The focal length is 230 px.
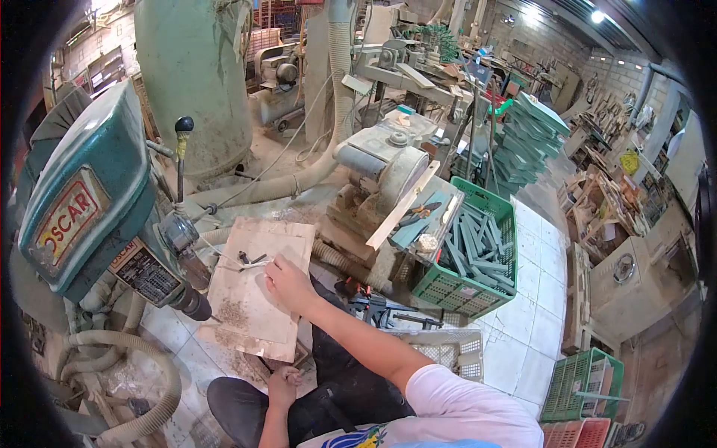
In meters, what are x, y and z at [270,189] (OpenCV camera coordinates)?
(-0.524, -0.220, 1.231)

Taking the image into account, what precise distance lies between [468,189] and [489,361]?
0.938 meters

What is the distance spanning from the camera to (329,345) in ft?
1.777

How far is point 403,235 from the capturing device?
1.890 feet

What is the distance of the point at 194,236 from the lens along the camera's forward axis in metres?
0.259

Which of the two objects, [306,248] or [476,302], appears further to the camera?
[476,302]

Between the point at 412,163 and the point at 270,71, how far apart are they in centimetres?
158.9

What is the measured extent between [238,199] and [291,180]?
13.33 inches

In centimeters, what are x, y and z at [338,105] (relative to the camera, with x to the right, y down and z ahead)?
(-13.2, -69.5, 116.9)

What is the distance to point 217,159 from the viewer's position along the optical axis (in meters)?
1.060

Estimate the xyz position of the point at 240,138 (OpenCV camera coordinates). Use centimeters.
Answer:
(-68.8, -50.7, 110.2)

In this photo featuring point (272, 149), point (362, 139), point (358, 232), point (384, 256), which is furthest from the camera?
point (272, 149)

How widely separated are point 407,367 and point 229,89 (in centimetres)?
129.8

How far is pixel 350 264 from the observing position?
3.540 ft

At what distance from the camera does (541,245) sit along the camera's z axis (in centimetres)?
137.7

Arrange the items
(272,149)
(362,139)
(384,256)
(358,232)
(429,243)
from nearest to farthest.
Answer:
(429,243)
(362,139)
(358,232)
(384,256)
(272,149)

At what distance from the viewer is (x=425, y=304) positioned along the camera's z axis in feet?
3.423

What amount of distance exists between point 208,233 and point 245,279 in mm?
741

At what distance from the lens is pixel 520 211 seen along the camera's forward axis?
1.508 metres

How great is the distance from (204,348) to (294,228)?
761 millimetres

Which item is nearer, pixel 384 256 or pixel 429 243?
pixel 429 243

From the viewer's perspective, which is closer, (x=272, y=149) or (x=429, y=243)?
(x=429, y=243)

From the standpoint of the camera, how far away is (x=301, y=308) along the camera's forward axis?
1.482ft
